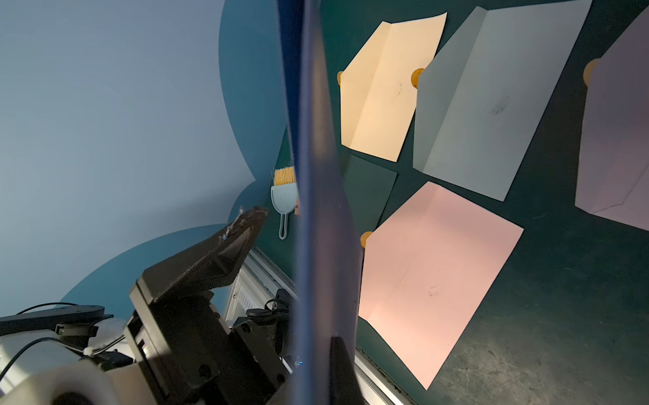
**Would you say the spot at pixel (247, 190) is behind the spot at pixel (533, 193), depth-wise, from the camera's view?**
Yes.

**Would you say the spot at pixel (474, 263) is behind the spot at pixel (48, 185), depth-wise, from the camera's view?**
No.

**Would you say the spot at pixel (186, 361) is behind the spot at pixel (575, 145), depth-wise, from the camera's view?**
No.

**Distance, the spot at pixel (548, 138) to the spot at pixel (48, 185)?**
78.3 centimeters.

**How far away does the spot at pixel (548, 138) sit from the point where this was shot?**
30.8 centimeters.

